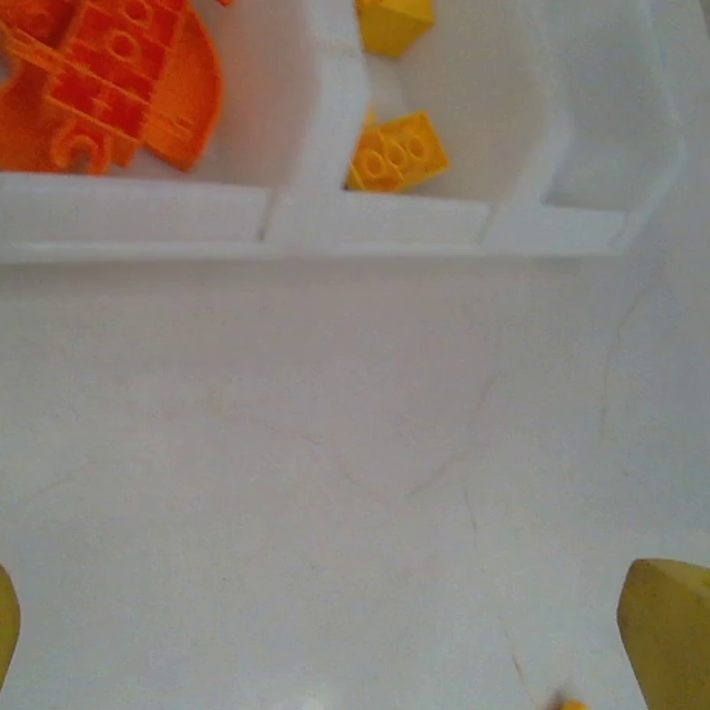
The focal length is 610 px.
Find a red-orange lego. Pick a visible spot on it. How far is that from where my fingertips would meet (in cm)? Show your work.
Where the fingertips would meet: at (316, 592), depth ~ 9.4 cm
Red-orange lego: at (116, 77), depth ~ 19.9 cm
Forward = object depth - fingertip depth = 19.9 - 9.4 = 10.5 cm
Right of the fingertips ~ -6.5 cm
Down from the fingertips ~ -13.1 cm
Total distance = sqrt(forward**2 + right**2 + down**2) = sqrt(10.5**2 + (-6.5)**2 + (-13.1)**2) = 18.0 cm
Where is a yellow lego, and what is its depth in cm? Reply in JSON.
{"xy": [392, 23], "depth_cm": 30.4}
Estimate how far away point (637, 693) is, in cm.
35.3
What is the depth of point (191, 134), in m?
0.237
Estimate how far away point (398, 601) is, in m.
0.273
